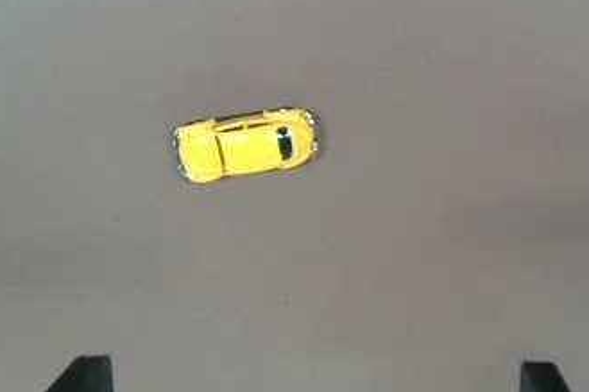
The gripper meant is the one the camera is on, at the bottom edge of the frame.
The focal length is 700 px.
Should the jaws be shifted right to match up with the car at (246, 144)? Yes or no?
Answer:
No
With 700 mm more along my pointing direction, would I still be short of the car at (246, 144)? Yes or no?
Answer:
No
